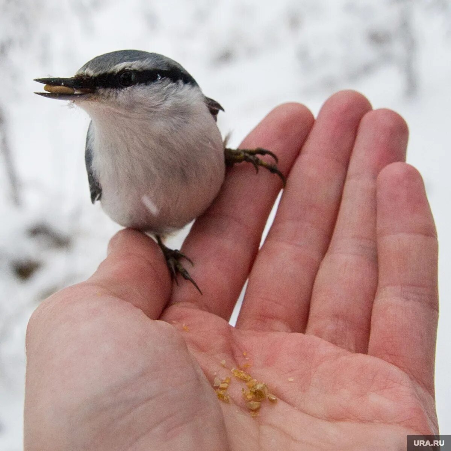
Give me a length estimate for the seed in beak. [centimetres]
1.0 centimeters
How far from the camera would you say the seed in beak is, in centimetres?
21.6 centimeters
